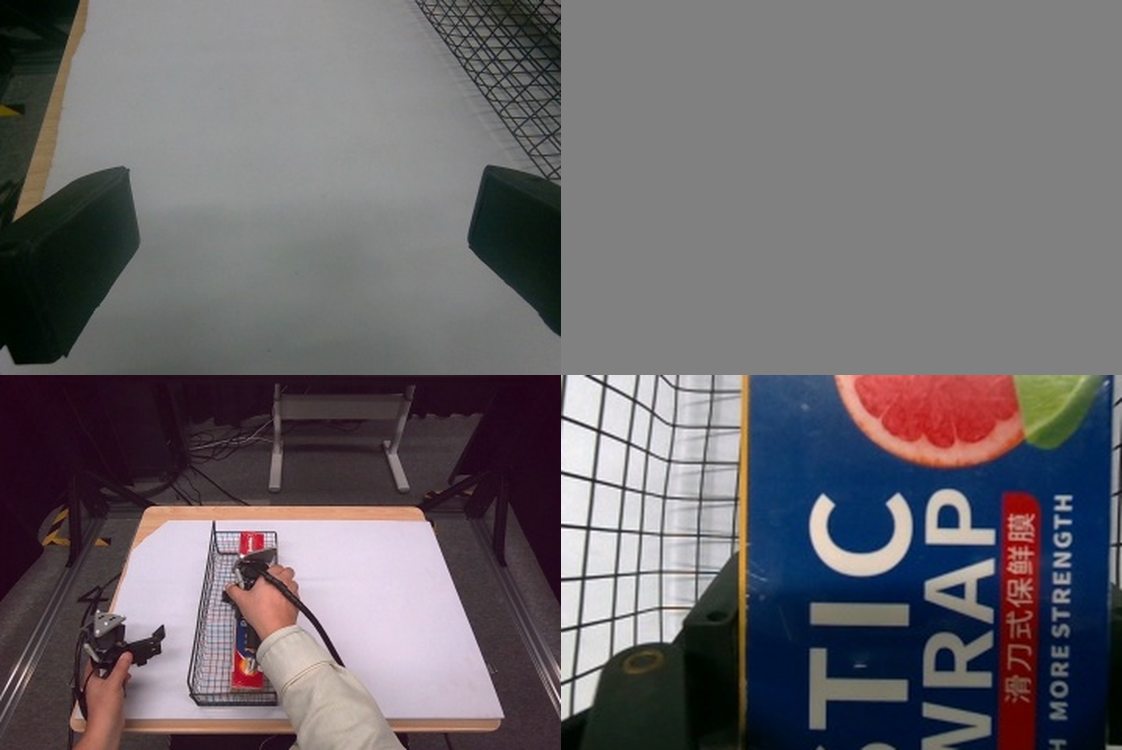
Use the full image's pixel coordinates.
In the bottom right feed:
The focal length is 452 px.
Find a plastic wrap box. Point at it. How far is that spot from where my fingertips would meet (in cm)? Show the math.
Where the fingertips would meet: at (896, 566), depth ≈ 11.2 cm
Plastic wrap box: at (928, 562), depth ≈ 5.5 cm
Ahead = object depth - fingertip depth = 5.5 - 11.2 = -5.7 cm
Right of the fingertips ≈ 0.0 cm
Down from the fingertips ≈ -0.4 cm
Straight-line distance = √(ahead² + right² + down²) = √((-5.7)² + 0.0² + (-0.4)²) = 5.7 cm
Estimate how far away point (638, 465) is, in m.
0.177
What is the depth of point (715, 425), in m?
0.170
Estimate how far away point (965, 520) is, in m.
0.055
